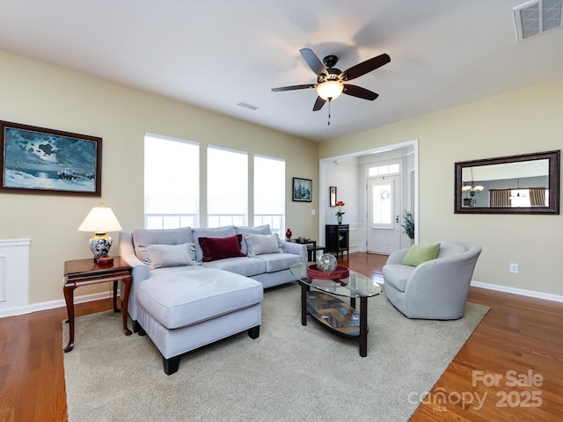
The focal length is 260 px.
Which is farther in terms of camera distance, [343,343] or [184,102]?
[184,102]

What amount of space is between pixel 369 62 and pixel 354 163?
5.35 m

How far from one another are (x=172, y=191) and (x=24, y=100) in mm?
1858

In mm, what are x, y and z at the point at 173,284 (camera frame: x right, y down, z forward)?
(-893, 609, 2127)

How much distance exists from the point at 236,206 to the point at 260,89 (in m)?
2.05

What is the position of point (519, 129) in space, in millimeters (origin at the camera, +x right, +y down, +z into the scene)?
(3311, -1132, 3570)

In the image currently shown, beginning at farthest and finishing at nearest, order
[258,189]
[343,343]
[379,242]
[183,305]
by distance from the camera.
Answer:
[379,242] → [258,189] → [343,343] → [183,305]

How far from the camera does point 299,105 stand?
13.2 ft

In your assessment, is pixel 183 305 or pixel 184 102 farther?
pixel 184 102

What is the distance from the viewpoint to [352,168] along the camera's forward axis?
7.38 metres

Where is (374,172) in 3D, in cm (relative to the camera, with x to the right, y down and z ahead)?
(264, -109, 730)

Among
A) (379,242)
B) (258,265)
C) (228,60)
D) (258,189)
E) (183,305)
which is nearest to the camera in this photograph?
(183,305)

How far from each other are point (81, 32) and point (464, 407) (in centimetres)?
418

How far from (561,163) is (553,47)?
1.49m

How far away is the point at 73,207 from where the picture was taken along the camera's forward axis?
10.3 ft

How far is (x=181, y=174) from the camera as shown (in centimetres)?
405

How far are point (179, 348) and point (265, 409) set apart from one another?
2.40 feet

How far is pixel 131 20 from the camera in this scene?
226cm

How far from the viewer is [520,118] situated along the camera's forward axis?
11.6 feet

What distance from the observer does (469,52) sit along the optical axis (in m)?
2.67

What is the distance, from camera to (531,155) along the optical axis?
3465mm

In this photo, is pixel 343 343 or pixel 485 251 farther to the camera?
pixel 485 251

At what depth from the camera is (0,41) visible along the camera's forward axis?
2557 mm
